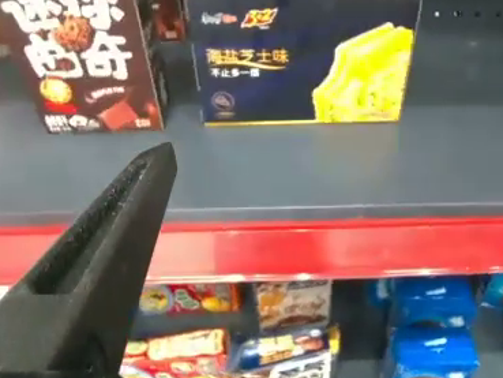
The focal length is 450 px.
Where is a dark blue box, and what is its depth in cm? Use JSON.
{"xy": [303, 51], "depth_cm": 31.8}
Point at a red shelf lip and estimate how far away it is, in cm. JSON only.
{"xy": [314, 242], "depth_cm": 28.8}
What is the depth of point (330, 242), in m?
0.290
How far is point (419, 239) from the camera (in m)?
0.296
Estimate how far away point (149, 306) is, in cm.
63.9
